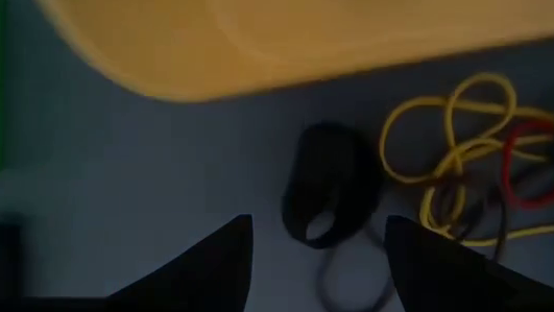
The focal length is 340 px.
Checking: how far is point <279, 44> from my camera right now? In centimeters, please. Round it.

14 centimeters.

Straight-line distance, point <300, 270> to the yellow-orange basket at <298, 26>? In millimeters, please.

107 millimeters.

